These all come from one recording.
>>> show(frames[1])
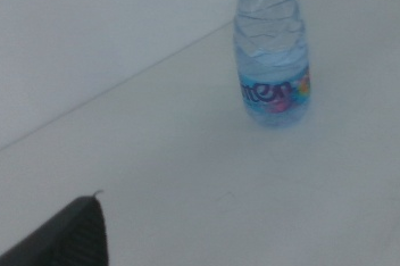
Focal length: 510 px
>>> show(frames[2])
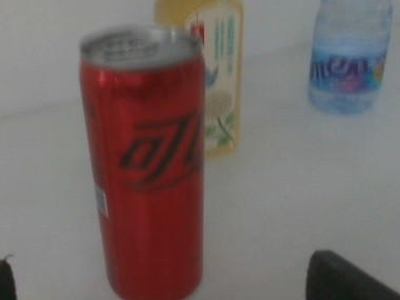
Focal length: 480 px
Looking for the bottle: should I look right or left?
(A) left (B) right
(B) right
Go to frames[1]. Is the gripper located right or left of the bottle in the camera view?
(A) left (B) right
(A) left
